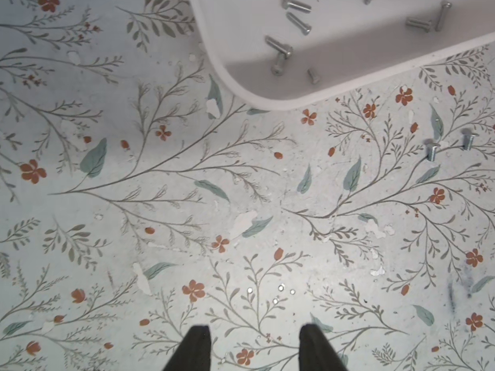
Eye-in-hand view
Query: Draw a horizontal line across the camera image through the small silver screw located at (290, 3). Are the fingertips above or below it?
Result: The fingertips appear below the small silver screw located at (290, 3) in the camera image.
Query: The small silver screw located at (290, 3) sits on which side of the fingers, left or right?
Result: My answer: right.
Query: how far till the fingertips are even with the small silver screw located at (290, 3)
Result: Approx. 20.8 centimeters.
